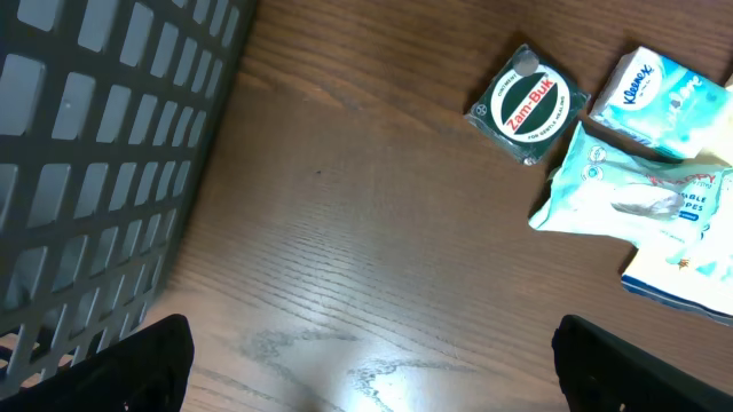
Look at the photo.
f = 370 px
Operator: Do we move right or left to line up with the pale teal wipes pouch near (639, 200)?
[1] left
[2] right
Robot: [2] right
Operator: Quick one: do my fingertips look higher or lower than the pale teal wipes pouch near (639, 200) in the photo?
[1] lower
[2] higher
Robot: [1] lower
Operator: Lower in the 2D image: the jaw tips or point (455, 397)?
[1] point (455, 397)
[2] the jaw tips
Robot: [1] point (455, 397)
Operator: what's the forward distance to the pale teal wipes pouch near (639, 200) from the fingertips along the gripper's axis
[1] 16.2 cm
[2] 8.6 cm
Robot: [1] 16.2 cm
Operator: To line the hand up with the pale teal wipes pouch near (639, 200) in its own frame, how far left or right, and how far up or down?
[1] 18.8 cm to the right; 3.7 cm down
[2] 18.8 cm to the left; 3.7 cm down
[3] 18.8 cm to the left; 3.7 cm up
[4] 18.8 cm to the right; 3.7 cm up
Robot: [1] 18.8 cm to the right; 3.7 cm down
